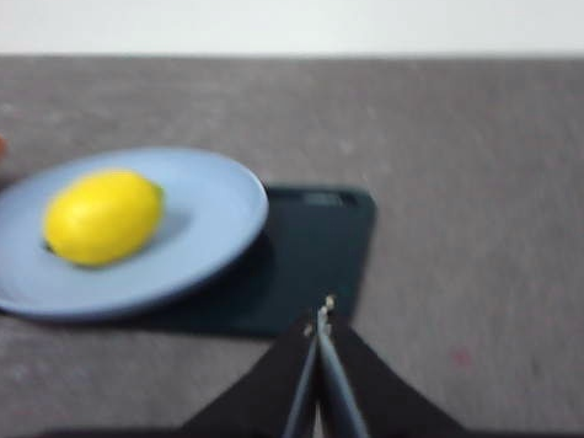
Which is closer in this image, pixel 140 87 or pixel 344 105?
pixel 344 105

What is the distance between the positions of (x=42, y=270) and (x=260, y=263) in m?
0.143

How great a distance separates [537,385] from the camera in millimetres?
277

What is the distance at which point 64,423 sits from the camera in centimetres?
28.5

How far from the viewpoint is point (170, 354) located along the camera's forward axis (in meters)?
0.318

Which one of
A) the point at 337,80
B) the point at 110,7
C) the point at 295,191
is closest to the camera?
the point at 295,191

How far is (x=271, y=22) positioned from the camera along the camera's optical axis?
74.8 cm

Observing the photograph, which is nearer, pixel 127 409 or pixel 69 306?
pixel 127 409

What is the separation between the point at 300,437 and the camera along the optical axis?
0.318 ft

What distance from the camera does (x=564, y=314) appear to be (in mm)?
315

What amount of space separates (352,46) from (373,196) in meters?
0.371

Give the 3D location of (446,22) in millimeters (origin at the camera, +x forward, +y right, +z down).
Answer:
(700, 198, -251)

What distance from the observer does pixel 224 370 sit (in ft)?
1.001

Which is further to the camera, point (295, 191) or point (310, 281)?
point (295, 191)

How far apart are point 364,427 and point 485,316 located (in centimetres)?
26.2

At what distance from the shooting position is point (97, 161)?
45.8 centimetres

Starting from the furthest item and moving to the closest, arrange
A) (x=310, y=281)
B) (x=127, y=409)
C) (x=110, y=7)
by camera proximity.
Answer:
(x=110, y=7) > (x=310, y=281) > (x=127, y=409)

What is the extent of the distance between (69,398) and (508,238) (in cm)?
29.0

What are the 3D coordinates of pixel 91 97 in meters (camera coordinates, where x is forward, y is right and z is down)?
(0.673, -0.238, -0.144)

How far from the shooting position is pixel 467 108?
565 millimetres

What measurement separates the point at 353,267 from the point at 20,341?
0.205m

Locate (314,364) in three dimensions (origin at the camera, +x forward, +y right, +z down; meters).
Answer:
(0.107, 0.004, 0.028)

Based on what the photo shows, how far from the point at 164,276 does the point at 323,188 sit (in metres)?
0.146
